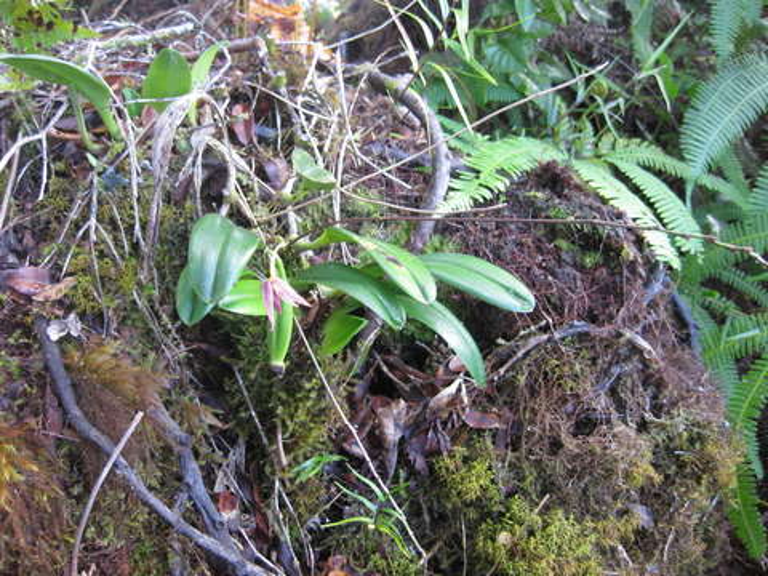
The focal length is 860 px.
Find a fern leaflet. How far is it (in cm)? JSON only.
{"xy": [629, 207], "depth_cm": 81.9}
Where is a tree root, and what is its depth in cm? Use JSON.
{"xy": [434, 143], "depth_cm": 77.1}
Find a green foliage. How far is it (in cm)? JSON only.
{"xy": [362, 285], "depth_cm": 61.5}
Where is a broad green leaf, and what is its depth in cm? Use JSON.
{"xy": [388, 263], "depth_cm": 58.9}
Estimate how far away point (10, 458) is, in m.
0.547
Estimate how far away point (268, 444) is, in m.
0.656
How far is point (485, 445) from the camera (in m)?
0.700
